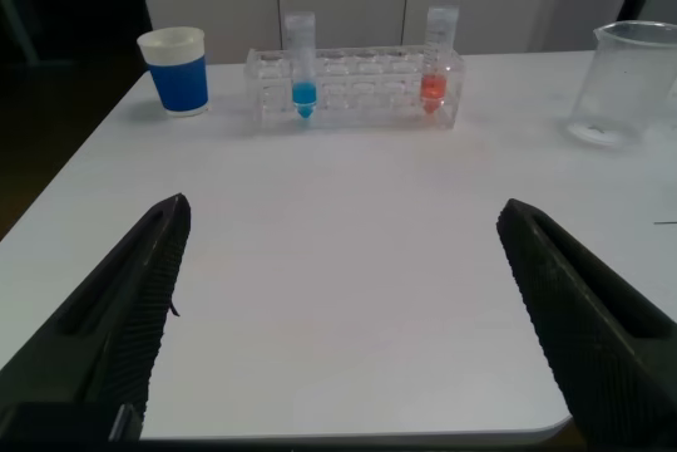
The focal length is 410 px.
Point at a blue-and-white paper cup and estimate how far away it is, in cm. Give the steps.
Pixel: (186, 86)
Endpoints: (170, 28), (175, 115)
Size in the image = sqrt((175 - 170)^2 + (115 - 28)^2) = 87 px
True size: about 10.5 cm
Distance from the camera = focal length * true size / size in the image = 410 * 10.5 / 87 = 49.5 cm
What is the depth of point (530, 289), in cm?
9.4
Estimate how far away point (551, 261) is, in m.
0.087
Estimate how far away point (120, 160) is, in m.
0.446
